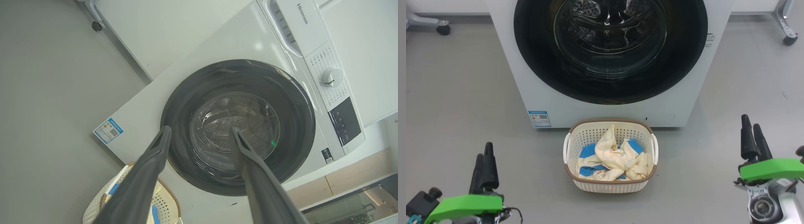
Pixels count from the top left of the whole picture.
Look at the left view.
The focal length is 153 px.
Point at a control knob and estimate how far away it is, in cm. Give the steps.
Pixel: (332, 77)
Opposite edges: (321, 77), (344, 77)
Size in pixels = 344 - 321 = 23 px
True size ~ 6.7 cm
Depth = focal length * true size / size in pixels = 153 * 6.7 / 23 = 44.6 cm
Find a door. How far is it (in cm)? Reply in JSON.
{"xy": [295, 124], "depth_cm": 46.2}
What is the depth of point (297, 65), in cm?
43.9
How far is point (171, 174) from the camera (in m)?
0.598
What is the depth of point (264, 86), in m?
0.444
